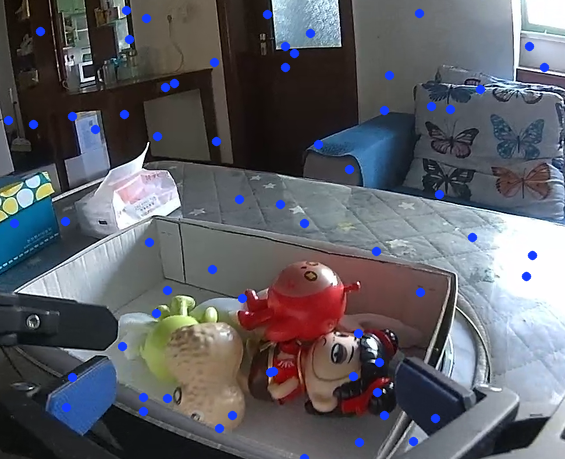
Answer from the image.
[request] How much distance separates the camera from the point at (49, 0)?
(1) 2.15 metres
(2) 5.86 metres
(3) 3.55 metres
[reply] 3
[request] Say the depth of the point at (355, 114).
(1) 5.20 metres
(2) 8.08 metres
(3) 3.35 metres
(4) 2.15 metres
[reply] 4
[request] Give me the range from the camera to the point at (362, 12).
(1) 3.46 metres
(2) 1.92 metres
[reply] 2
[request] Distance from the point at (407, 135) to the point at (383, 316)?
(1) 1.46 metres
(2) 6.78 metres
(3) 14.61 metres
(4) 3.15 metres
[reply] 1
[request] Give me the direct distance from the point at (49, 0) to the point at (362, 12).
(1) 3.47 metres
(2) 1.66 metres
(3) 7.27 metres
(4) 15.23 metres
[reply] 1
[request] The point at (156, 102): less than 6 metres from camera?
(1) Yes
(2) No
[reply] 1
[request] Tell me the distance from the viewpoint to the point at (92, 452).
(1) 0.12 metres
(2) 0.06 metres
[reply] 2
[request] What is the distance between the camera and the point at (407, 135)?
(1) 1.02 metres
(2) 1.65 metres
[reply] 2
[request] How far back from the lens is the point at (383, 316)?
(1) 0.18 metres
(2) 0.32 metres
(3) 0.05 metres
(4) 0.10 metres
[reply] 2
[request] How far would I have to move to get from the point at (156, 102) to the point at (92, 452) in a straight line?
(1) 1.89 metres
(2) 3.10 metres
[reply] 2
